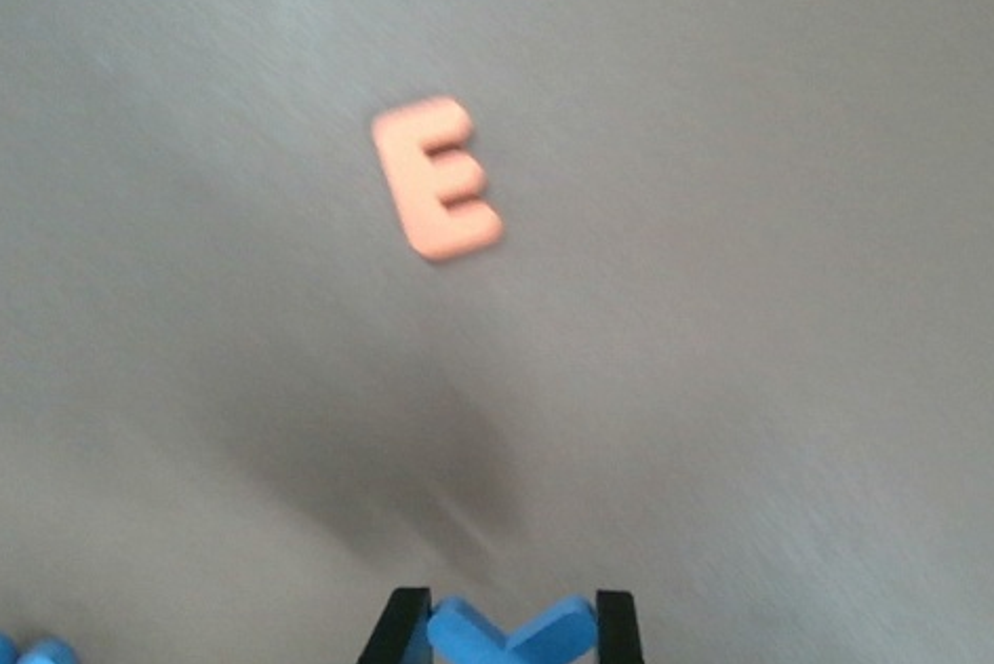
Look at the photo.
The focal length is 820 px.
> In the real world, how long is the orange letter? Use a full sentence.
Lengthwise, the orange letter comes in at around 3.5 centimetres.
> check: width of the orange letter < 0.9 centimetres?
no
